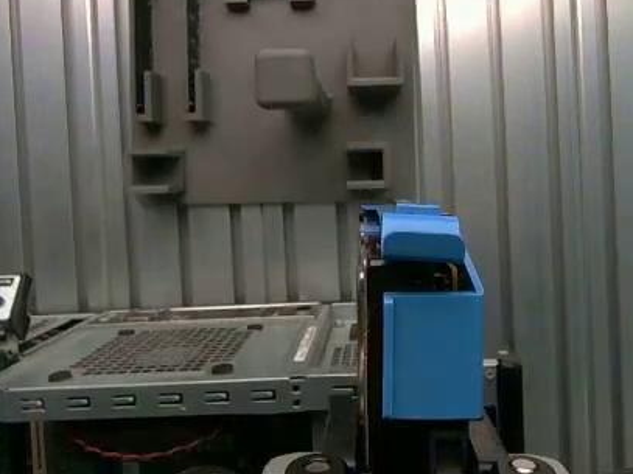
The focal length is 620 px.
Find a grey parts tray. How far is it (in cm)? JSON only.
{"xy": [276, 19], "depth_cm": 44.8}
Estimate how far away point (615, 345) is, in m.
0.459
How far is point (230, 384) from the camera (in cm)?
28.6
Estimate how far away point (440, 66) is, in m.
0.458
